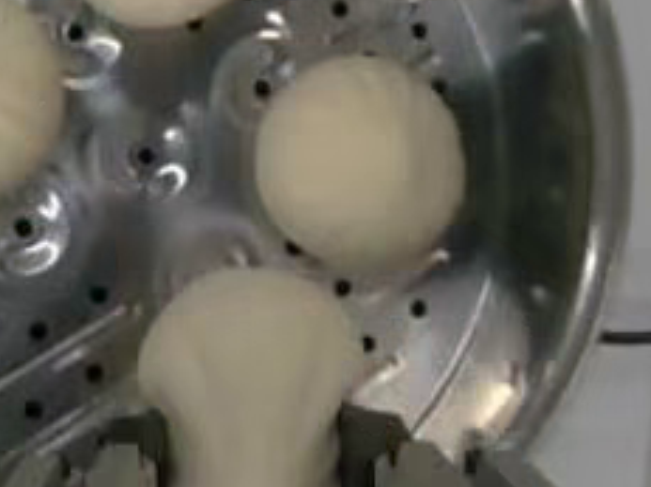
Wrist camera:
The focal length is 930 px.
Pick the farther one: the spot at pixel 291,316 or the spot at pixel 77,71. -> spot at pixel 77,71
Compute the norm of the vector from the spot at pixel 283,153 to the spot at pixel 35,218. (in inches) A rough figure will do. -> 4
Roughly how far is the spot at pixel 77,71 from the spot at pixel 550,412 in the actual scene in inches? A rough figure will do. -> 8
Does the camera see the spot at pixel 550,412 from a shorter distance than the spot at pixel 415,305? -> yes
